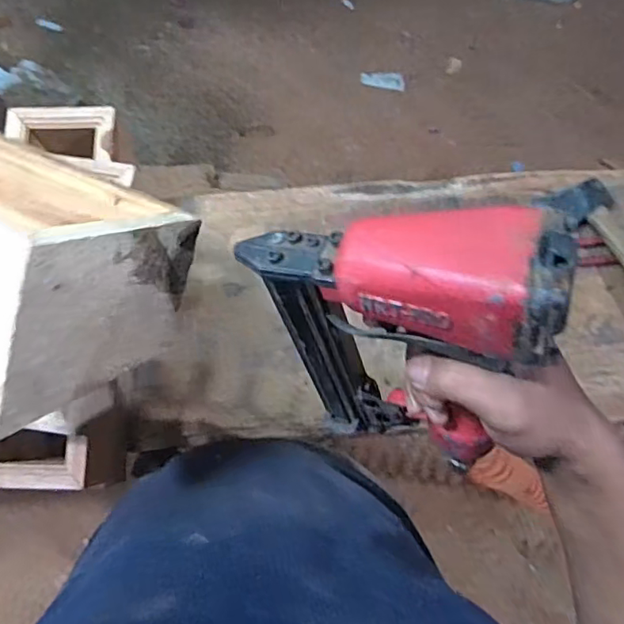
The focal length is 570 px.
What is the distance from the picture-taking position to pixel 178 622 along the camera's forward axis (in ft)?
0.897

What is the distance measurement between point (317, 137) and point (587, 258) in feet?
3.823

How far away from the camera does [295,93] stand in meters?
1.958

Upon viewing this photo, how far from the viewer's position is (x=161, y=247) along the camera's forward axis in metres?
0.339

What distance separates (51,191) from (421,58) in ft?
5.945

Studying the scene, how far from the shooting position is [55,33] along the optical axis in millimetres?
1892

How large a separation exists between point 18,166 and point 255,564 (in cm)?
30.8

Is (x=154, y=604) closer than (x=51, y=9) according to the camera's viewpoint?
Yes

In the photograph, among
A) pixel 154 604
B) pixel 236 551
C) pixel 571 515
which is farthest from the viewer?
pixel 571 515

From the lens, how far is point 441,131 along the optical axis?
1.856 meters

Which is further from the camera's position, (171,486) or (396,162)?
(396,162)

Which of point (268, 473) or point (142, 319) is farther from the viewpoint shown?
point (268, 473)

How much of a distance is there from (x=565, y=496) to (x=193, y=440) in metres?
0.626

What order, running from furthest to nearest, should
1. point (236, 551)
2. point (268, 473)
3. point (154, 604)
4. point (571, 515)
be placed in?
point (268, 473), point (571, 515), point (236, 551), point (154, 604)

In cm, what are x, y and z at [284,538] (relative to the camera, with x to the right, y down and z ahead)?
(-1.8, 13.2, 34.5)

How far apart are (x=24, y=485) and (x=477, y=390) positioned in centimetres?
58.3

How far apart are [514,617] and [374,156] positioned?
1317mm

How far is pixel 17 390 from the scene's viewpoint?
0.884 ft

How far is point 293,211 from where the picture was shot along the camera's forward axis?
958mm

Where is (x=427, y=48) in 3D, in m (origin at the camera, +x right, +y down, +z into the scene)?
(0.385, -0.898, 1.931)

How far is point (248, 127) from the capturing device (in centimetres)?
193.3

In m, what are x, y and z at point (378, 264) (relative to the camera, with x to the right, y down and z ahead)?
(0.030, -0.023, 0.273)

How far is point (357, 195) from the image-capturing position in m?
0.990
